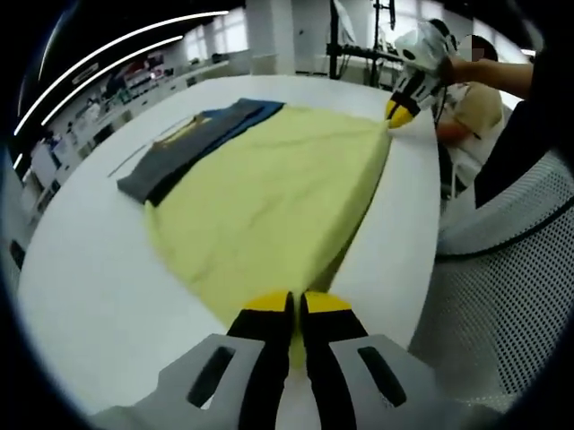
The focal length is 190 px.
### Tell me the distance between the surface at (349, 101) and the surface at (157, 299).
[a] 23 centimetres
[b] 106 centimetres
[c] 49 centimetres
[c]

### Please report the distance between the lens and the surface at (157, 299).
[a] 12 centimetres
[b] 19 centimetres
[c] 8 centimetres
[a]

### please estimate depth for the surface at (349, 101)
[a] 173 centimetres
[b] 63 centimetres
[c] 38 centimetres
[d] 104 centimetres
[c]

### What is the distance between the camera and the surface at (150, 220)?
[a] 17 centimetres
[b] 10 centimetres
[a]

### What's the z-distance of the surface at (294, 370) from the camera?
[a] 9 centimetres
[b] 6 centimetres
[a]

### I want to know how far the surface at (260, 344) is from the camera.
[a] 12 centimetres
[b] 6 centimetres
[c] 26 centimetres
[b]

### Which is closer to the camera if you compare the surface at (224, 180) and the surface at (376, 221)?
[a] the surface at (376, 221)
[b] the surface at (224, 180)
[a]

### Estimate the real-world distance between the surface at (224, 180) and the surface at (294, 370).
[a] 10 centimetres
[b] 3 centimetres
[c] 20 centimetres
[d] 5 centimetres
[c]

